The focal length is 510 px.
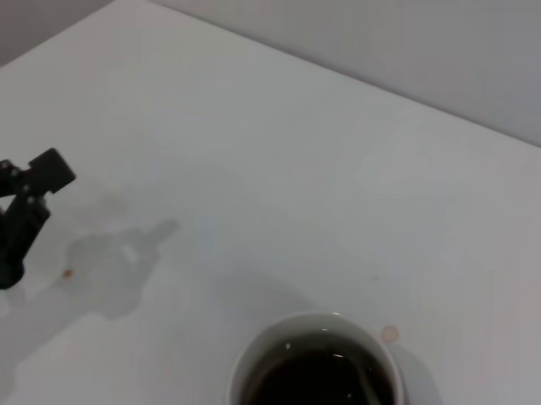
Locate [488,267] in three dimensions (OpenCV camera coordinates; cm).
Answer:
(14.3, 4.3, 34.8)

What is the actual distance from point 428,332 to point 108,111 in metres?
0.375

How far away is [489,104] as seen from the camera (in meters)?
0.416

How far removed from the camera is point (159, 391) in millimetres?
322

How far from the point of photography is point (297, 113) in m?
0.478

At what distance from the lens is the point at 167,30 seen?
0.611 meters

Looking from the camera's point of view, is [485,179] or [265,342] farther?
[485,179]

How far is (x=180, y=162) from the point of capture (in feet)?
1.499

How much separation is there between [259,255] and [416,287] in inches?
4.46

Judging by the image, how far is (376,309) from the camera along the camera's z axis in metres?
0.337

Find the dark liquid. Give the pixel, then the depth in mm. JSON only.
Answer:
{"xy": [319, 377], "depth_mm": 292}

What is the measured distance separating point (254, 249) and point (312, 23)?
0.237 metres

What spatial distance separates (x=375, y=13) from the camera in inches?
16.61

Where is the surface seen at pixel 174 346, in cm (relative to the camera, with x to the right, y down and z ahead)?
(-6.7, 9.5, 34.1)

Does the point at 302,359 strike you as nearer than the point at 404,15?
Yes

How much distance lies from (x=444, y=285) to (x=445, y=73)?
0.595 feet

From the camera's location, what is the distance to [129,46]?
0.600 metres
